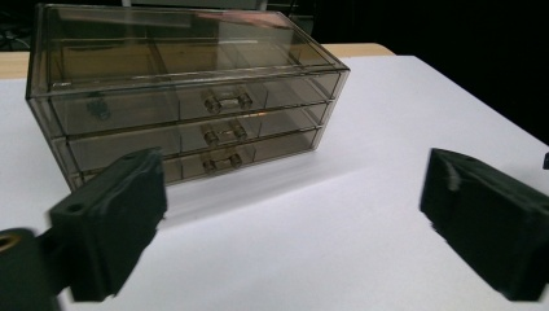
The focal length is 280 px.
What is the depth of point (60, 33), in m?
0.24
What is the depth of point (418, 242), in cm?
26.0
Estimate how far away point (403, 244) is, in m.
0.26
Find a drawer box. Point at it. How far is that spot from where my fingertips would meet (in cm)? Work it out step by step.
Where the fingertips would meet: pixel (300, 171), depth ≈ 11.2 cm
Drawer box: pixel (188, 97), depth ≈ 19.8 cm
Ahead = object depth - fingertip depth = 19.8 - 11.2 = 8.6 cm
Right of the fingertips ≈ -7.1 cm
Down from the fingertips ≈ -4.7 cm
Distance = √(ahead² + right² + down²) = √(8.6² + (-7.1)² + (-4.7)²) = 12.1 cm
